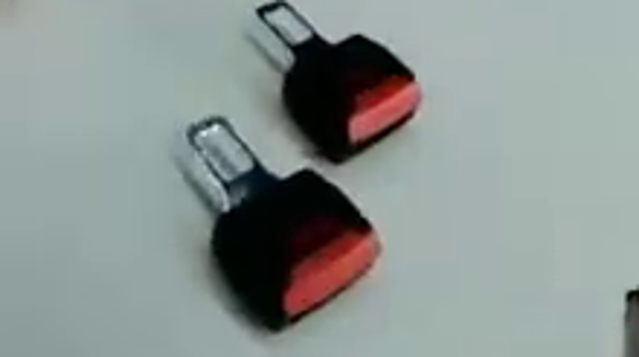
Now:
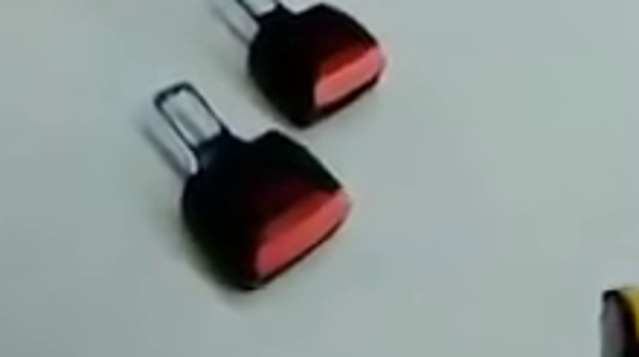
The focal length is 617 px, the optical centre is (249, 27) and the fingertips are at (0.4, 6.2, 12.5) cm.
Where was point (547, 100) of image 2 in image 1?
[582, 130]
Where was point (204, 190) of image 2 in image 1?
[236, 227]
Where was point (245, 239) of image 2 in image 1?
[276, 278]
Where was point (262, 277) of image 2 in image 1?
[292, 317]
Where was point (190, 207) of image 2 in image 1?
[221, 245]
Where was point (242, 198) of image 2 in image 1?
[274, 237]
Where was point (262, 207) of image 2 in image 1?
[294, 246]
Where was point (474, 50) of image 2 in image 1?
[510, 79]
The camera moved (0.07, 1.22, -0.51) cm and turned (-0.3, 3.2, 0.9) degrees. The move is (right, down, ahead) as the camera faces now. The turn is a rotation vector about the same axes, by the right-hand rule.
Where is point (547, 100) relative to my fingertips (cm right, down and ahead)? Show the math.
Match in image 1: (582, 130)
Lens distortion: too large to triangulate
Depth ≈ 31.3 cm
Right of the camera ≈ 16.5 cm
Down from the camera ≈ 4.0 cm
From the fingertips = (right, down, depth) - fingertips = (16.5, 4.0, 31.3) - (0.4, 6.2, 12.5) = (16.1, -2.2, 18.8) cm
Would the fingertips close on that exact spot? no
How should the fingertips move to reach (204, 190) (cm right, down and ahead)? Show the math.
Match in image 1: (236, 227)
Lens distortion: too large to triangulate
Depth ≈ 21.8 cm
Right of the camera = (x - centre x) * depth / focal length = (204 - 249) * 21.8 / 617 = -1.6 cm
Down from the camera = (y - centre y) * depth / focal length = (190 - 27) * 21.8 / 617 = 5.8 cm
From the fingertips = (right, down, depth) - fingertips = (-1.6, 5.8, 21.8) - (0.4, 6.2, 12.5) = (-2.0, -0.4, 9.3) cm
Would the fingertips close on that exact spot? no
